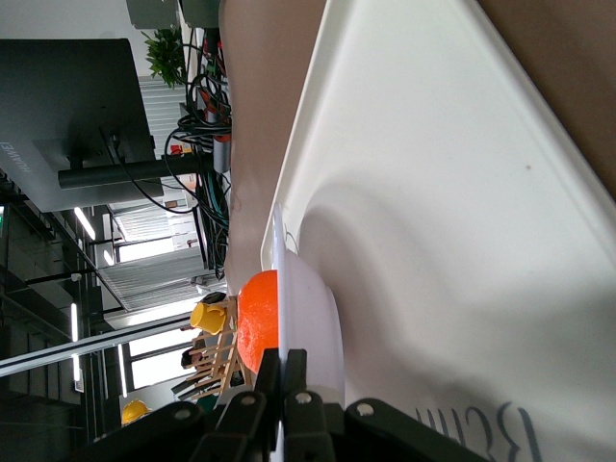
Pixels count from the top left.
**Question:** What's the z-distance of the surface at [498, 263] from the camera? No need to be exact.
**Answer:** Approximately 5 in

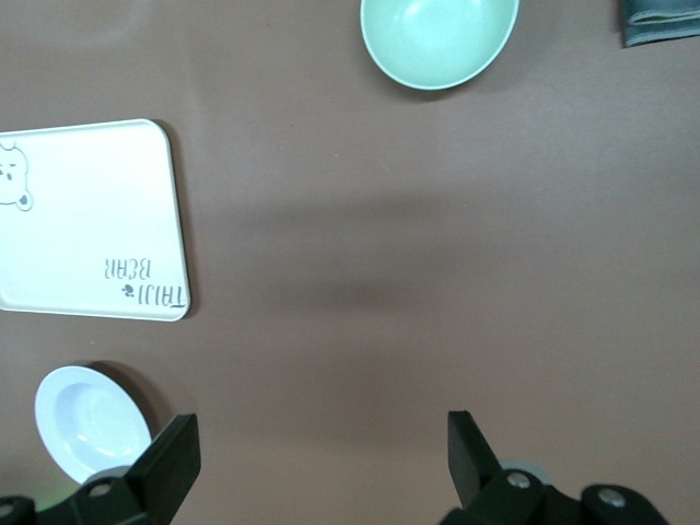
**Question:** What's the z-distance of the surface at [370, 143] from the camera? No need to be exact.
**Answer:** Approximately 18 in

